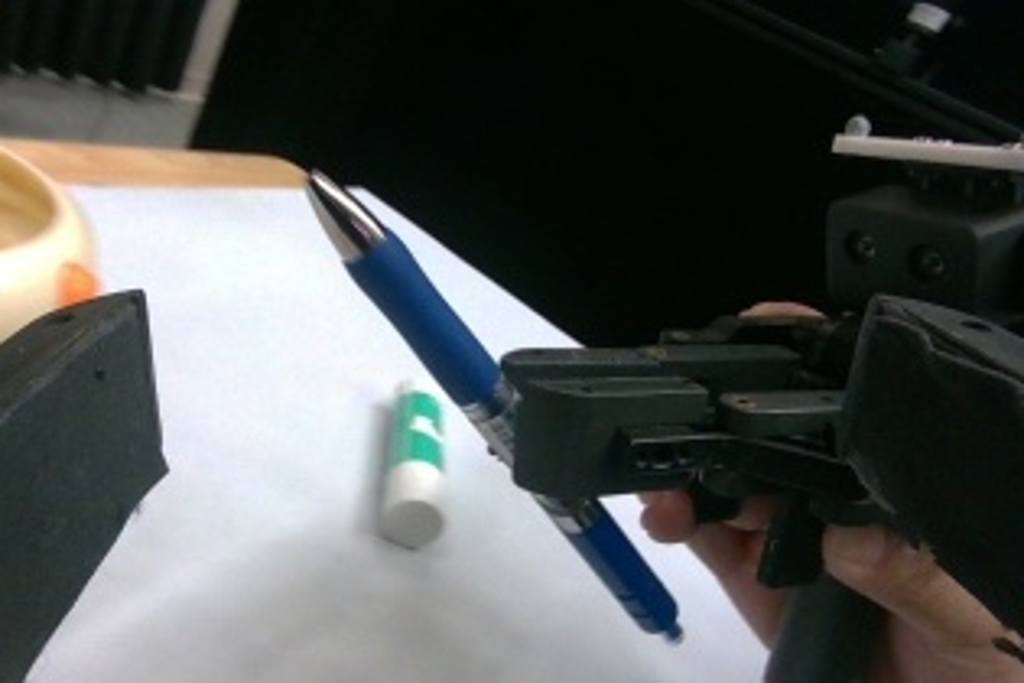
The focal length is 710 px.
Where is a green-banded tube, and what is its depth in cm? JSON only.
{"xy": [414, 460], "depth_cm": 30.5}
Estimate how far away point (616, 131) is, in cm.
123.2
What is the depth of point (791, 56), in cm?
106.1
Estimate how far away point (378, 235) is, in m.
0.131
